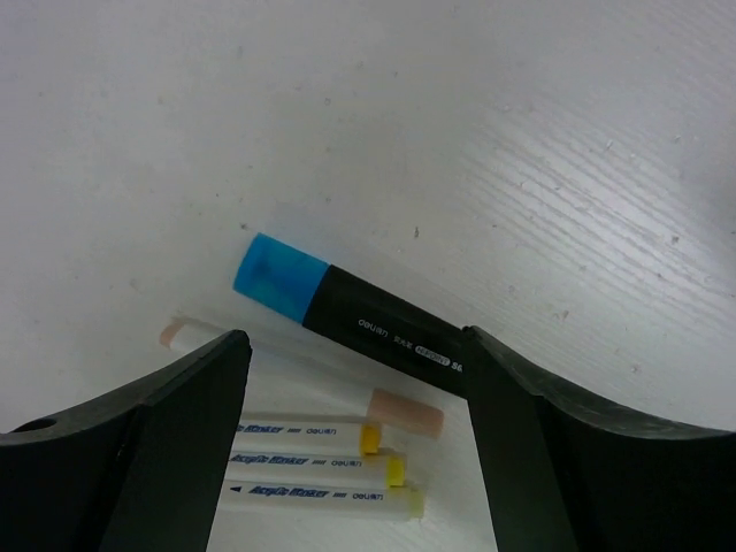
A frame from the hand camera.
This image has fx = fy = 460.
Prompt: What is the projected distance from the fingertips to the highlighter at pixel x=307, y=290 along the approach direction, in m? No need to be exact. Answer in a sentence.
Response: Moving straight along its axis, the tool tip reaches the level of the highlighter at pixel x=307, y=290 after 0.03 m.

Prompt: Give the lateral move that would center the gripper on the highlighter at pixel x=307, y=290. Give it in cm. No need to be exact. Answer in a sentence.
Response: Measured sideways from the fingers, the position of the highlighter at pixel x=307, y=290 is 2 cm left.

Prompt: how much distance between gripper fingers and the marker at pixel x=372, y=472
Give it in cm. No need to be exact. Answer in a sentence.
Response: From the end effector fingertips to the marker at pixel x=372, y=472 it is 7 cm.

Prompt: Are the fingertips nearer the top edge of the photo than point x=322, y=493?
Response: Yes.

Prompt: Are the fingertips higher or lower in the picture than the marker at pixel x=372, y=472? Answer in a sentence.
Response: In the picture, the fingertips appear higher than the marker at pixel x=372, y=472.

